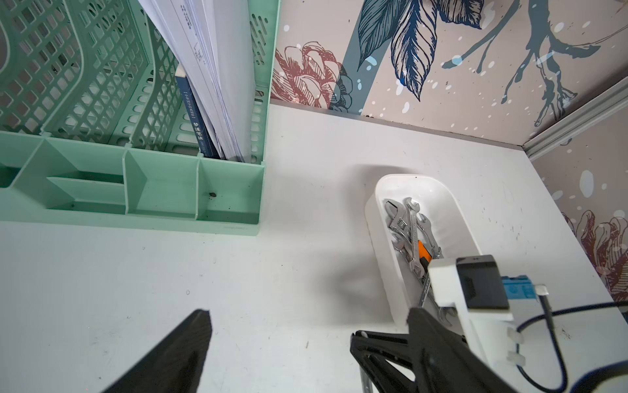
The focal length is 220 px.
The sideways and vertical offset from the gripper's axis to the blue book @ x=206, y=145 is 5.2 in left and 0.4 in up.
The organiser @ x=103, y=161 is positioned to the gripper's left.
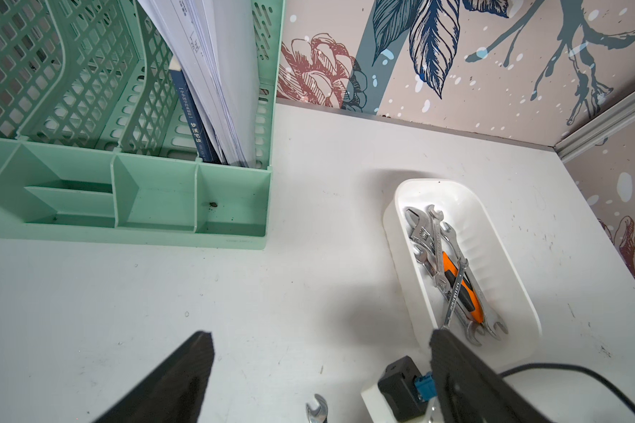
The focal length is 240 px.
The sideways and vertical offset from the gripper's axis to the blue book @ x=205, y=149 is 5.2 in left and 0.5 in up.
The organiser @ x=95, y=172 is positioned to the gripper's left.
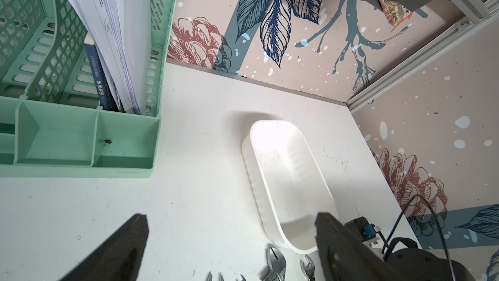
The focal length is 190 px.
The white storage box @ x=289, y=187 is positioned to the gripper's right.
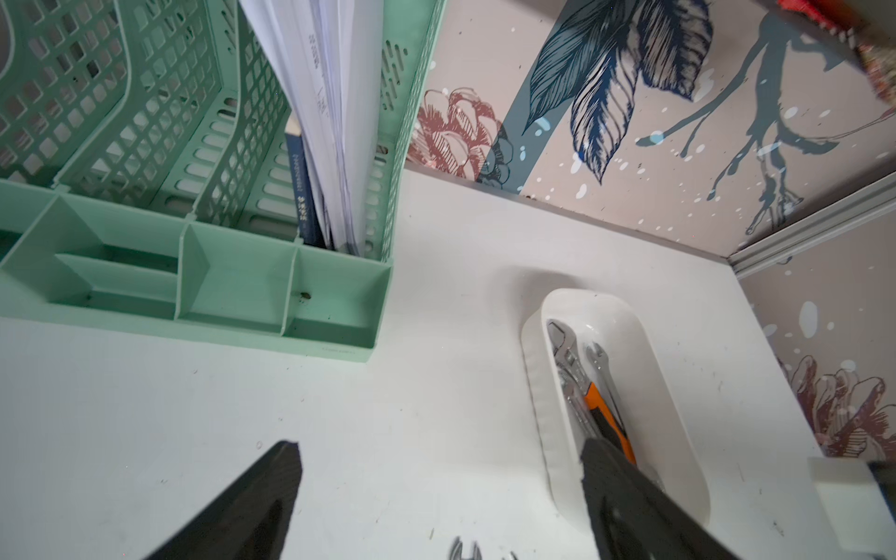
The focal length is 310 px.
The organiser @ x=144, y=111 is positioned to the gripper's left.
